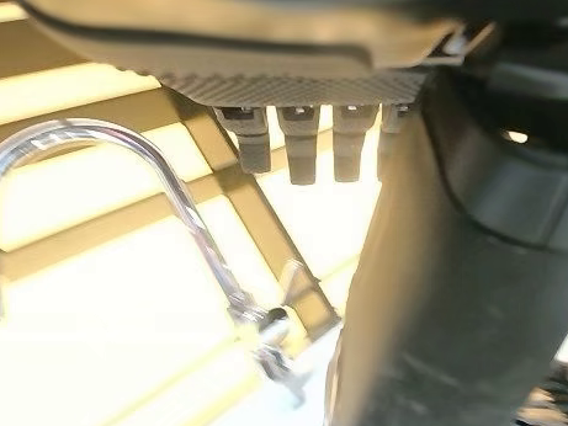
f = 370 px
What's the distance between pixel (391, 21) and pixel (352, 419), in cm? 8.5 cm
Check whether the distance from the camera to pixel (391, 21) exceeds 3 cm. Yes
how far between pixel (413, 3) and pixel (99, 238)
Use cm. 60.5 cm
From the camera, how far is pixel (388, 218), in cm? 6.4 cm
Can you tell how far pixel (352, 419) is from the camera, in cm? 8.9 cm
